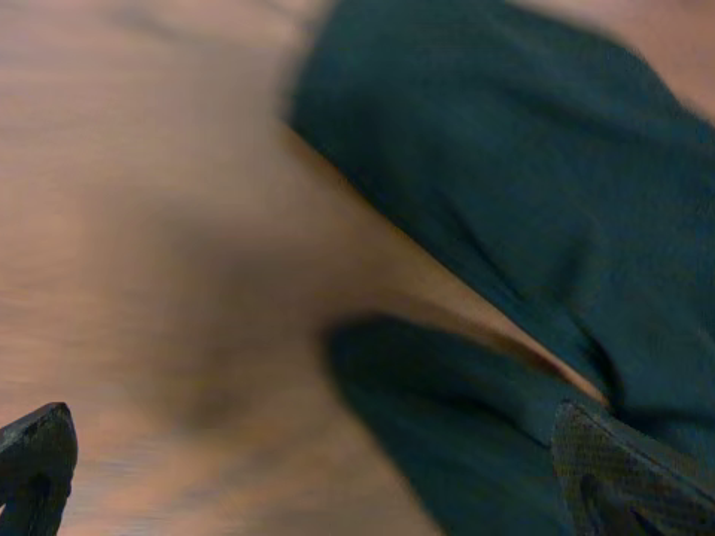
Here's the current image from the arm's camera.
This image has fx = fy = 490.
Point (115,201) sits 213 mm from the camera.
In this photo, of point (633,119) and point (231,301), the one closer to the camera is point (231,301).
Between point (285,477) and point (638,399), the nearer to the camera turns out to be point (285,477).
